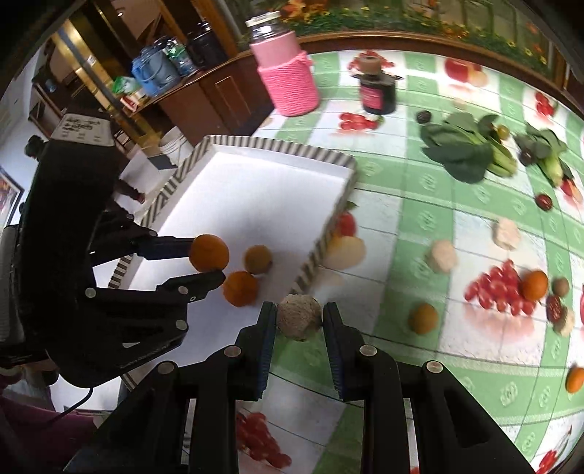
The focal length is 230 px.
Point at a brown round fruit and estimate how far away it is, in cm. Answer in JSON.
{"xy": [258, 255], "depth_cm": 20.1}
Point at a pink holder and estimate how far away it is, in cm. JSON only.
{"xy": [291, 86], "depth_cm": 26.8}
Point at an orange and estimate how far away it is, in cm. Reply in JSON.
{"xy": [210, 252], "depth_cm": 16.3}
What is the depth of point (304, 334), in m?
0.11
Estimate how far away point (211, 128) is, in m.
1.22
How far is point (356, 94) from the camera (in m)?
0.32
